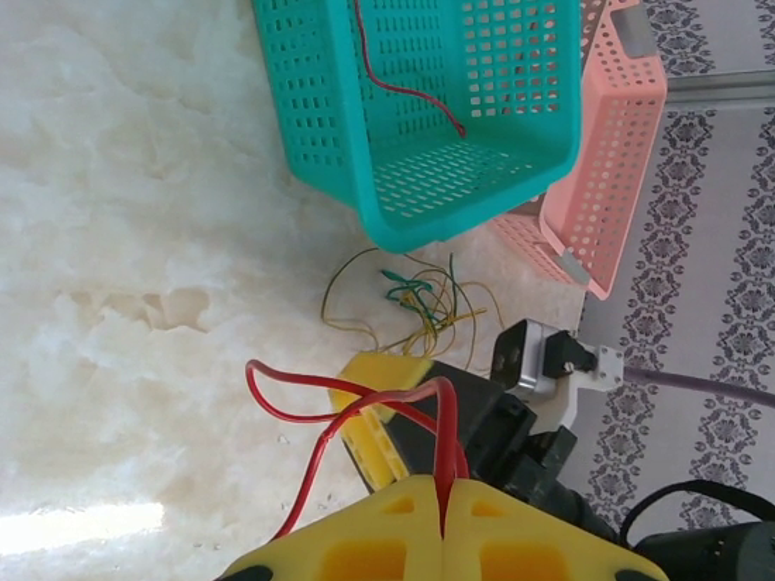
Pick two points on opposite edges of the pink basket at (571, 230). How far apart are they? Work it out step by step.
Real size ≈ 30.2 cm
Opposite edges: (544, 274), (642, 10)
Apparent size = √((642 − 544)² + (274 − 10)²) = 282 px
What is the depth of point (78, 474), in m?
0.295
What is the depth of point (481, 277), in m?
0.575
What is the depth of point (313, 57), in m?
0.286
